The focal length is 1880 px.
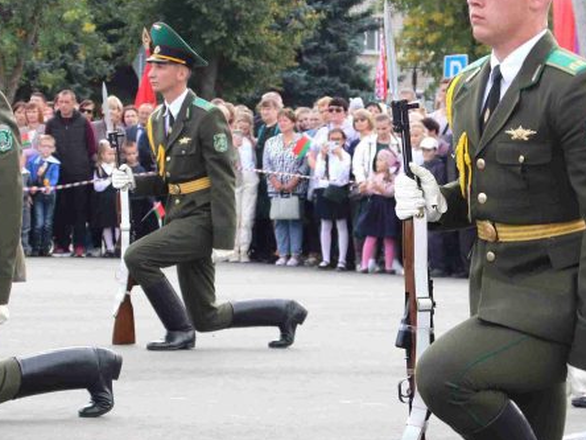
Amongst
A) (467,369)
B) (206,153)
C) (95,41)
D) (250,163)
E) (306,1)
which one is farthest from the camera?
(306,1)

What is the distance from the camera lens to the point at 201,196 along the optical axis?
12346 mm

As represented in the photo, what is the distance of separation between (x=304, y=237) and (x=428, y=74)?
33.3 meters

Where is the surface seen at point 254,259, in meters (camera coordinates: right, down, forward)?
(-0.50, 0.51, 24.22)

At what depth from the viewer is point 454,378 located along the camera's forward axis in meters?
5.75

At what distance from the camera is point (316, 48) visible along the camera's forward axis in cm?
5235

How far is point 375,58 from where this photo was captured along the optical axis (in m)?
60.4

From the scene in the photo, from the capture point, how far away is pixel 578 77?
583 centimetres

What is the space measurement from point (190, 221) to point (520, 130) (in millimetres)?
6548

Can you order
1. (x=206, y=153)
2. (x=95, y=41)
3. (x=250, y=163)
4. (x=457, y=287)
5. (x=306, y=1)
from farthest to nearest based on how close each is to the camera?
(x=306, y=1), (x=95, y=41), (x=250, y=163), (x=457, y=287), (x=206, y=153)

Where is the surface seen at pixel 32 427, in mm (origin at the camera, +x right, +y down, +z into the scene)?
(-1249, 993, 9027)

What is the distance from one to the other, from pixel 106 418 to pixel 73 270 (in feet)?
39.0

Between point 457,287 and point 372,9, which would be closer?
point 457,287

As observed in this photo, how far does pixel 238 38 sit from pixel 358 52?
4.47m

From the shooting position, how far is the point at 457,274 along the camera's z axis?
21.3m

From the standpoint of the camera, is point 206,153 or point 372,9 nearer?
point 206,153

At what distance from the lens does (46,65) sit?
46.5 meters

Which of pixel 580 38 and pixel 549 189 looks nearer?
pixel 549 189

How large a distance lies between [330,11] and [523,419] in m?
46.6

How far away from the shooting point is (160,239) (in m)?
12.2

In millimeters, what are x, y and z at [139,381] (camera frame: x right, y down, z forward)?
(-900, 942, 11022)

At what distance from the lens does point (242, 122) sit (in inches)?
944

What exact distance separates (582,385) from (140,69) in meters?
22.3
